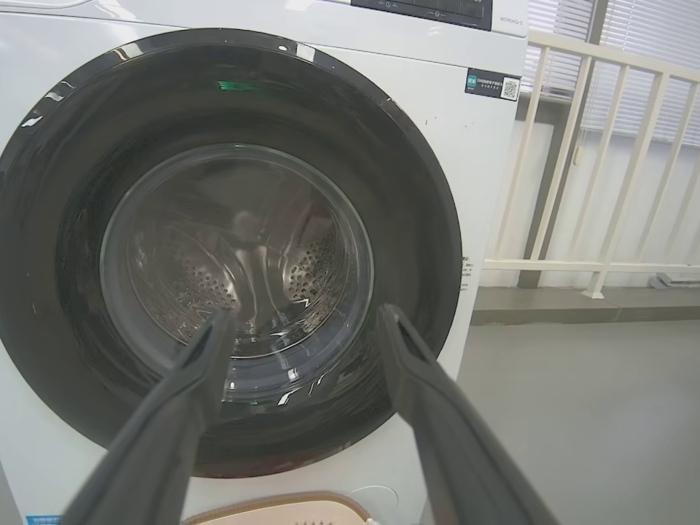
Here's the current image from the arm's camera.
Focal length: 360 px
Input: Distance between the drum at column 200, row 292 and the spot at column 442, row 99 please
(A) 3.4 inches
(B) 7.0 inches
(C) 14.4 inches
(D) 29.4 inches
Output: C
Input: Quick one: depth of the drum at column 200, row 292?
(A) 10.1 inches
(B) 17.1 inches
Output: B
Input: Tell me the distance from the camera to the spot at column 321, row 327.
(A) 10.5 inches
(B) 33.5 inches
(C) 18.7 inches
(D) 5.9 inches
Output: C
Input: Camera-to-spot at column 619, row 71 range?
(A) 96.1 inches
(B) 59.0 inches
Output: B
